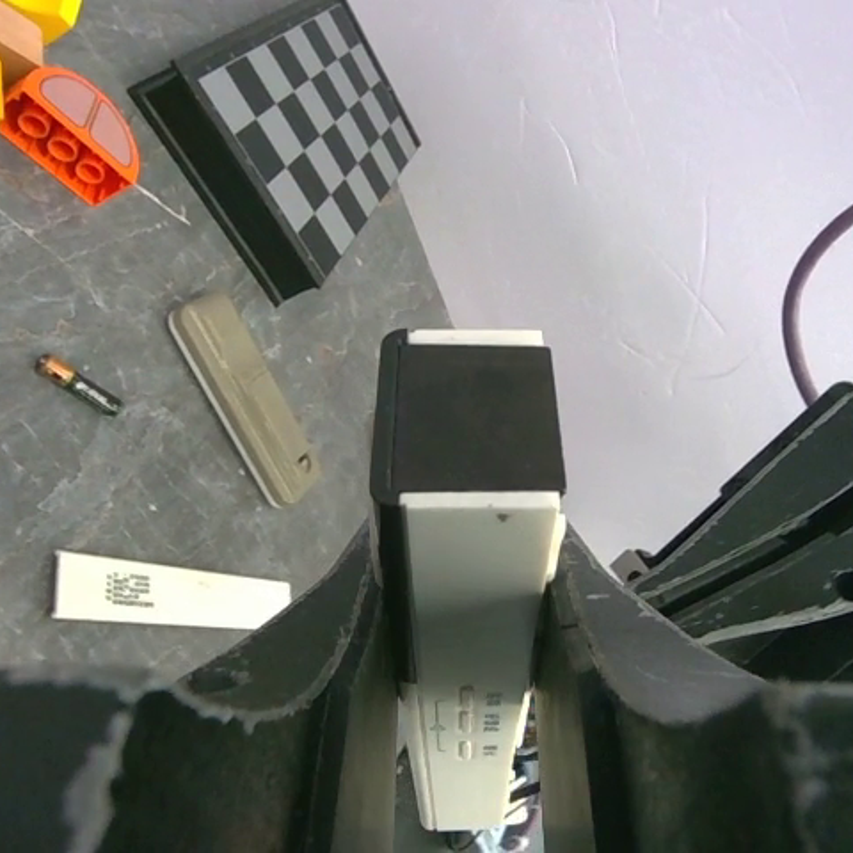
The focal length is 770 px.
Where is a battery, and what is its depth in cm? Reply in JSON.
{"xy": [50, 368], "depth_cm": 34.8}
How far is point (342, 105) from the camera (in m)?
0.62
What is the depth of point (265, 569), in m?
0.45
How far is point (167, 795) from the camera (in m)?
0.04
